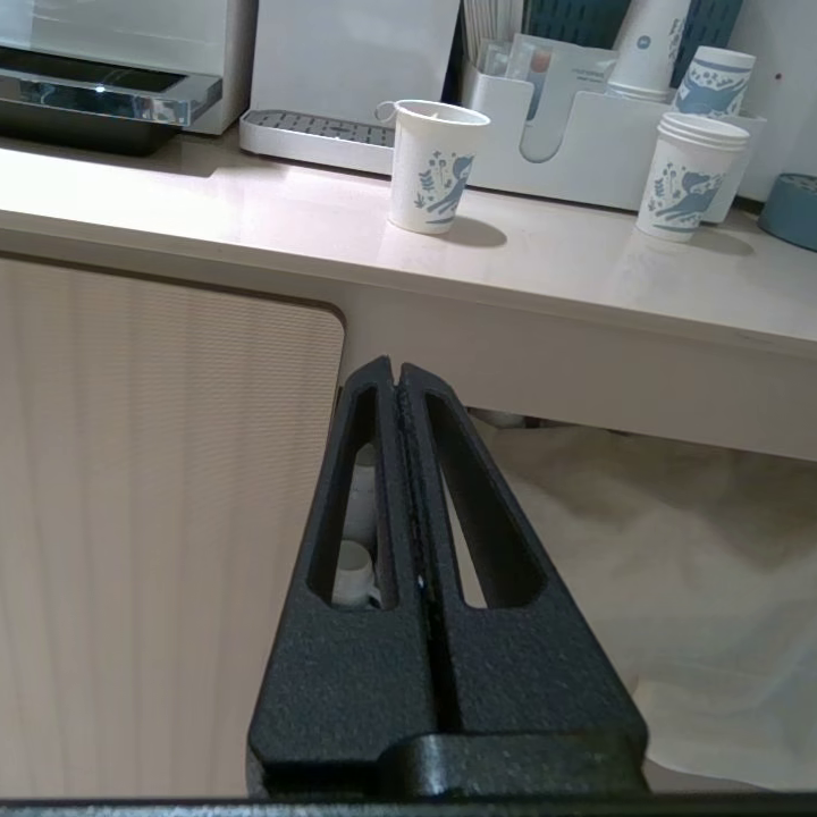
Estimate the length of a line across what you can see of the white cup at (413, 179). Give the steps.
Real size ~ 10.4 cm
Edge pixels: (400, 226), (437, 102)
Size in the image = sqrt((437 - 400)**2 + (226 - 102)**2) = 129 px
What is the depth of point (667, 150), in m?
0.649
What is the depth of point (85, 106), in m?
0.609
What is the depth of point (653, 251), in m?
0.651
